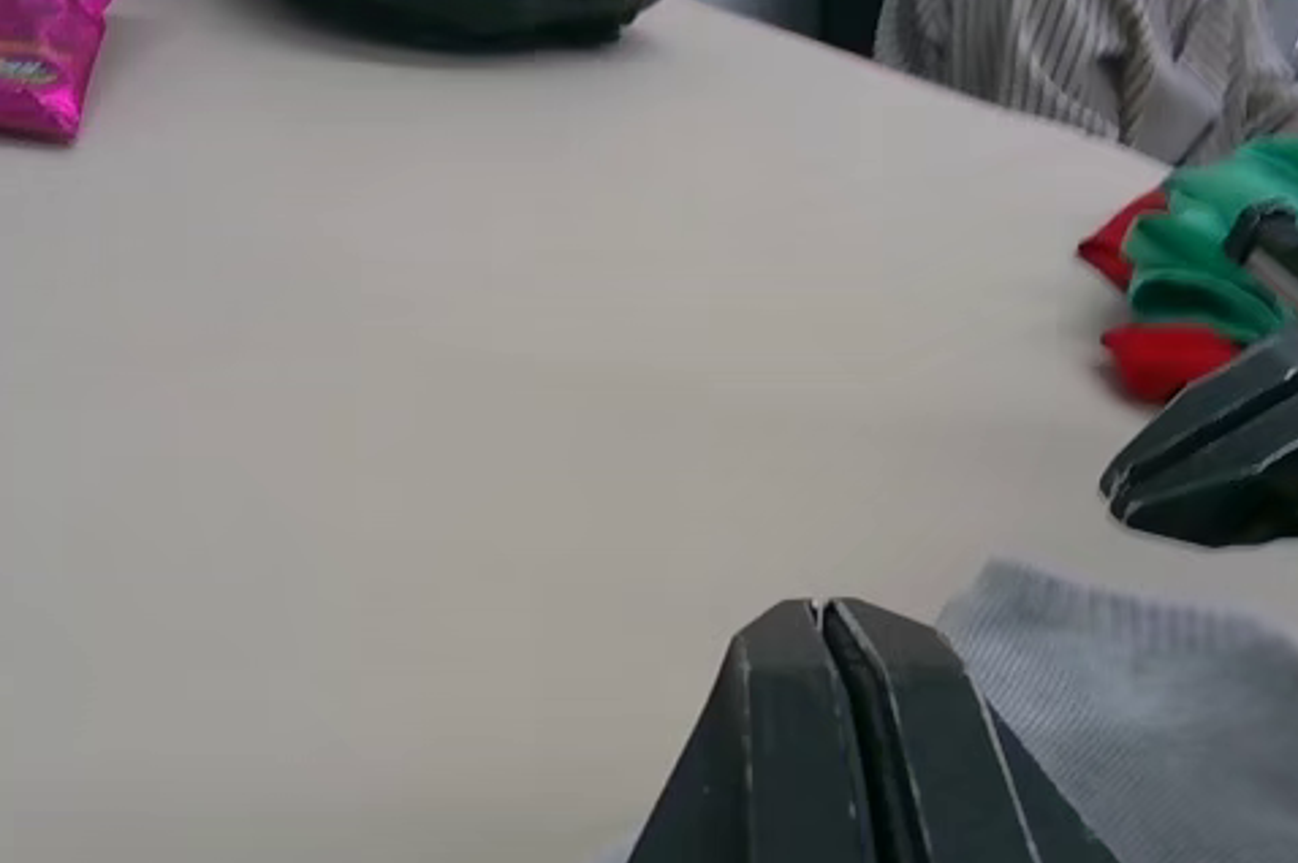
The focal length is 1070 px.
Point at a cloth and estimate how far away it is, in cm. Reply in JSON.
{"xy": [1098, 12], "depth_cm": 87.8}
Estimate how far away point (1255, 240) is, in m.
0.20
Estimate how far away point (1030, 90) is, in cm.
91.6
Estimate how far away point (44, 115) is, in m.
0.37
